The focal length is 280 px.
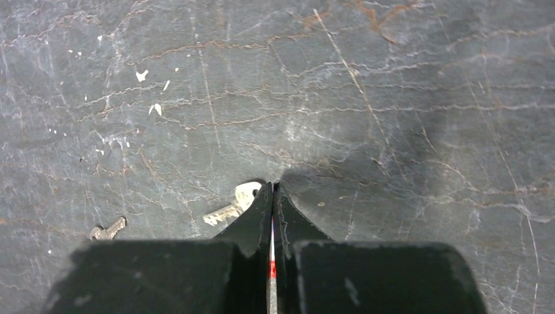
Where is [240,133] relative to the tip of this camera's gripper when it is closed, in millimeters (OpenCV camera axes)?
(-19, -31, 14)

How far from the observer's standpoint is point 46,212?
0.893 ft

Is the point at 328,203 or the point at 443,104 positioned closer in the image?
the point at 443,104

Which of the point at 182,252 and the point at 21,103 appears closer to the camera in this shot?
the point at 182,252

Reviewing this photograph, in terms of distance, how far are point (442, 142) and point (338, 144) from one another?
0.046 m

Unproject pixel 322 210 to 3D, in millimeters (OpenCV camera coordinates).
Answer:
(25, 28, 152)

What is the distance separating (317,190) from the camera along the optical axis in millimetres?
151

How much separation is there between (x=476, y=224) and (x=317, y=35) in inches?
4.41

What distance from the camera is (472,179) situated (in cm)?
12.0

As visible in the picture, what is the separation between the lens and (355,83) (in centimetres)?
13.3

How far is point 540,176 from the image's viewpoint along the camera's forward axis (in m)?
0.111

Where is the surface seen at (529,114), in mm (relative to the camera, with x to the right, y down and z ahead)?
(98, -17, 109)

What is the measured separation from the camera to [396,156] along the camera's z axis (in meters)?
0.131

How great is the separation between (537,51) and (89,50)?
256mm

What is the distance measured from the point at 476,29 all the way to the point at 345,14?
0.052 m

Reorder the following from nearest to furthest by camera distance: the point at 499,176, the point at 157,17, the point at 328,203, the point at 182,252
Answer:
the point at 182,252 → the point at 499,176 → the point at 328,203 → the point at 157,17

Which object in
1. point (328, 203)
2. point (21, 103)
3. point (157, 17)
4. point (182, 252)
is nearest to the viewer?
point (182, 252)

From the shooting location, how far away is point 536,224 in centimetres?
11.4

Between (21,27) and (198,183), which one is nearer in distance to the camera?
(198,183)

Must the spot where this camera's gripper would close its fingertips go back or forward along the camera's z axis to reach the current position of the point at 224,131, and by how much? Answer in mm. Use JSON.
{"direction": "forward", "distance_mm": 19}

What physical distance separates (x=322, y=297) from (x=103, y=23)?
0.232 metres

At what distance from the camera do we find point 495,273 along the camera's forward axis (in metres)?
0.124

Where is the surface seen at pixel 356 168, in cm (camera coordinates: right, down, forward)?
(4.0, 0.5, 14.0)

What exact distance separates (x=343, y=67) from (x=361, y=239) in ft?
0.285

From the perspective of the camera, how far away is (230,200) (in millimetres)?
176

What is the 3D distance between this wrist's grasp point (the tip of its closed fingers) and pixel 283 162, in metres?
0.017

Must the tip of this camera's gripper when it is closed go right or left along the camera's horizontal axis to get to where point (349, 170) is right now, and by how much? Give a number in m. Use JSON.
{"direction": "right", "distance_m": 0.038}
